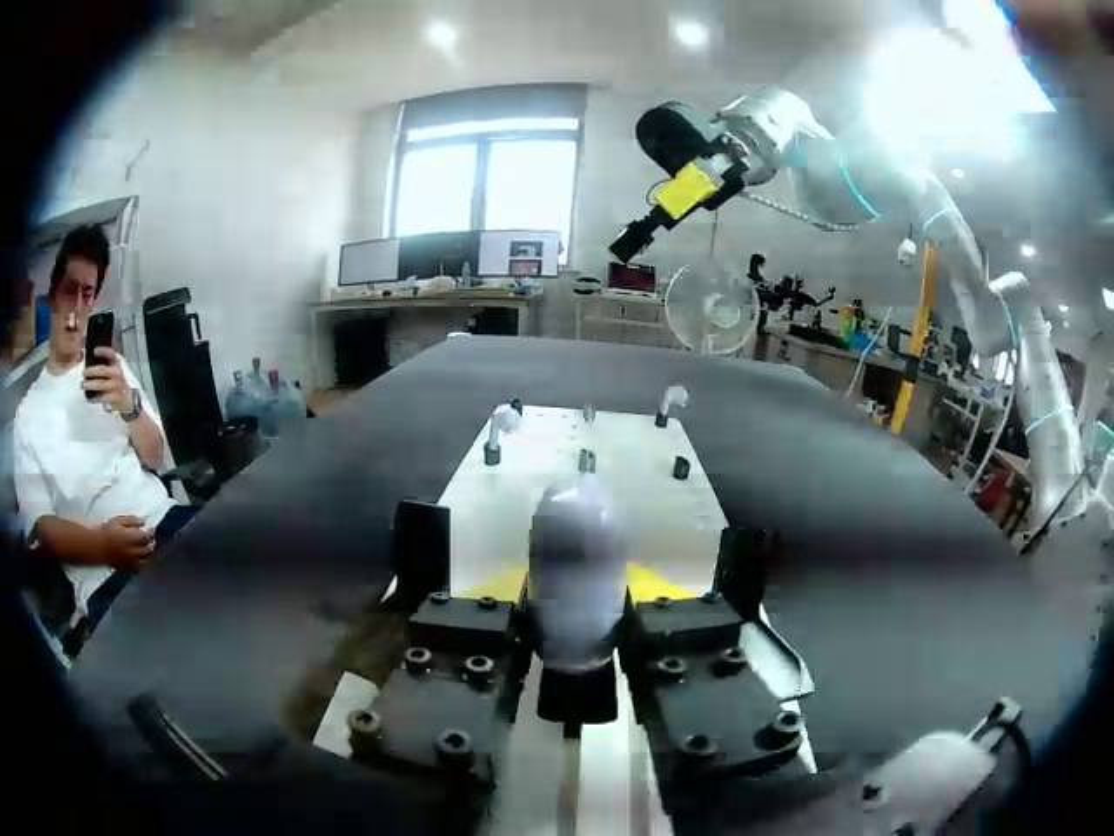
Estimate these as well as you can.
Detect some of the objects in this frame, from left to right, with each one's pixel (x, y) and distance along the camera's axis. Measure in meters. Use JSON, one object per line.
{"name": "plastic water bottle", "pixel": [268, 410], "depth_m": 1.369}
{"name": "plastic water bottle", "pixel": [289, 406], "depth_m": 1.405}
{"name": "computer monitor", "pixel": [371, 260], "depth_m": 2.294}
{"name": "computer monitor", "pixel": [423, 255], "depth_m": 2.300}
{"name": "computer monitor", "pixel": [502, 253], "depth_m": 2.303}
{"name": "computer monitor", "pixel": [624, 277], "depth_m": 2.318}
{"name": "white board", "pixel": [672, 518], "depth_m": 0.188}
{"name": "white electric fan", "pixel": [711, 307], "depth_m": 1.019}

